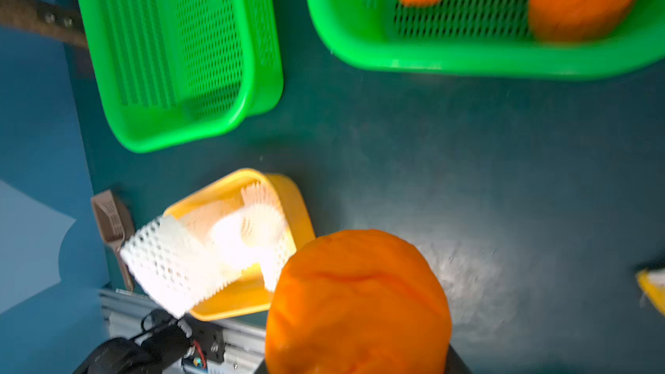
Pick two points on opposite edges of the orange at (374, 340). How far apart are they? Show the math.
Actual size ~ 5.3 cm
Opposite edges: (267, 324), (446, 352)
Size in pixels = sqrt((446 - 267)**2 + (352 - 324)**2) = 181 px
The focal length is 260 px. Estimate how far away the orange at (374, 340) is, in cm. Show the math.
Depth = focal length * actual size / size in pixels = 260 * 5.3 / 181 = 7.6 cm
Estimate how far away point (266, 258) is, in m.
0.338
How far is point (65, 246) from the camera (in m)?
0.593
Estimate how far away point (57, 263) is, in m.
0.585
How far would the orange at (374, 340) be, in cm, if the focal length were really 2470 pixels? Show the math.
Depth = focal length * actual size / size in pixels = 2470 * 5.3 / 181 = 72.3 cm
